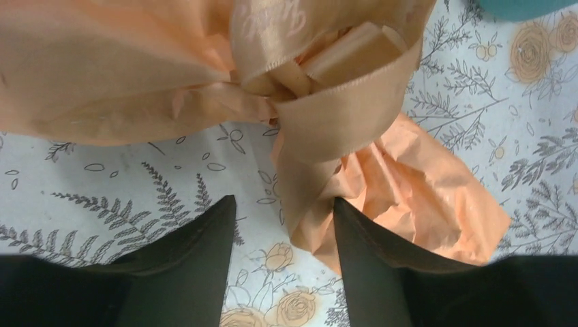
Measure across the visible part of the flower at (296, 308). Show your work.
Physical span: about 3.0 cm
Edge pixels: (271, 308), (315, 308)
Span in pixels = 315 - 271 = 44 px
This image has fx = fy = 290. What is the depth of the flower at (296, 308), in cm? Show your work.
Depth = focal length * physical span / span in pixels = 290 * 3.0 / 44 = 19.8 cm
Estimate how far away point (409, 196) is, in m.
0.150
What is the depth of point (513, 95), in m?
0.219
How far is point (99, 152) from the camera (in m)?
0.145
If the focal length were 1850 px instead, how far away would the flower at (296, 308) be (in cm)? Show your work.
Depth = focal length * physical span / span in pixels = 1850 * 3.0 / 44 = 126.1 cm
